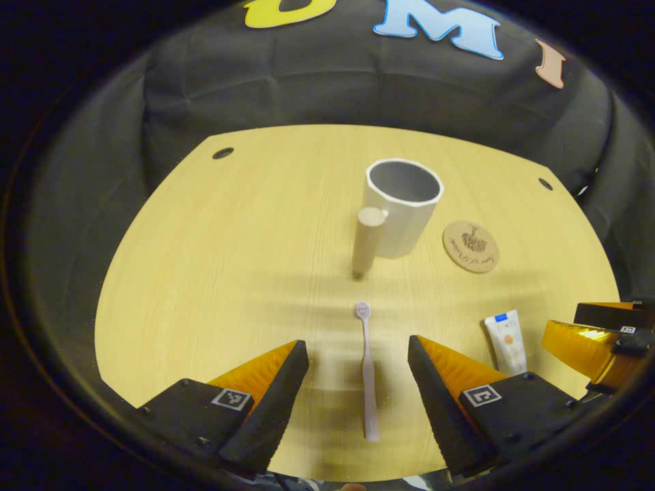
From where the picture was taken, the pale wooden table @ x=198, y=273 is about 263 mm away.
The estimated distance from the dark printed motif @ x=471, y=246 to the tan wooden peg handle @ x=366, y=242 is 191 mm.
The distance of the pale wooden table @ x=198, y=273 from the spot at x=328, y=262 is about 183 mm.
